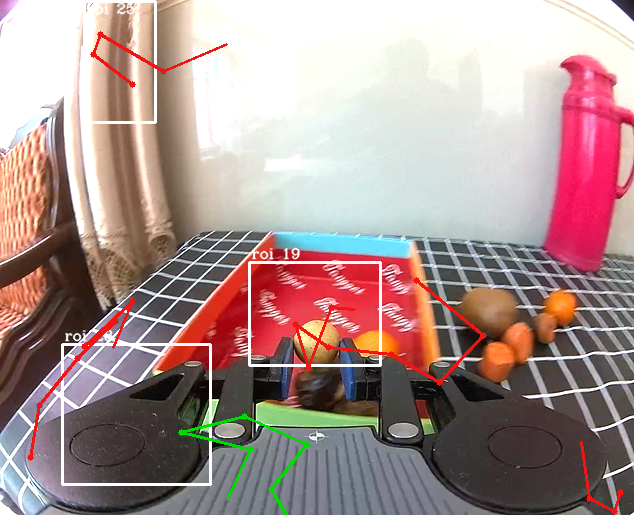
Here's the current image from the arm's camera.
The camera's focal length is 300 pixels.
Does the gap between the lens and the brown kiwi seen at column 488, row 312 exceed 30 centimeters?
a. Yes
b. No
b
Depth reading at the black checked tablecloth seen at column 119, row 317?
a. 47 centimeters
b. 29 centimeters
b
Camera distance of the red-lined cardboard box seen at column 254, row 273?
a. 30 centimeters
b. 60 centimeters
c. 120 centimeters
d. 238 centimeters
a
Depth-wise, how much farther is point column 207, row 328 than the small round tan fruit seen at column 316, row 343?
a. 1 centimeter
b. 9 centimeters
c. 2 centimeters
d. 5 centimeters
b
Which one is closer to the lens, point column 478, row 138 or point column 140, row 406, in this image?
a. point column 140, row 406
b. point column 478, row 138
a
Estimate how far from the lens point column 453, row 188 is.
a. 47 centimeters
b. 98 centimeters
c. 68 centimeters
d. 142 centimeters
a
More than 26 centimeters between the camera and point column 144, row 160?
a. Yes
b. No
a
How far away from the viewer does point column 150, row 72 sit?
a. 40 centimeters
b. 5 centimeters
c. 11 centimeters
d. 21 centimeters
a
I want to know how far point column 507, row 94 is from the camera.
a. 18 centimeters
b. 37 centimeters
b
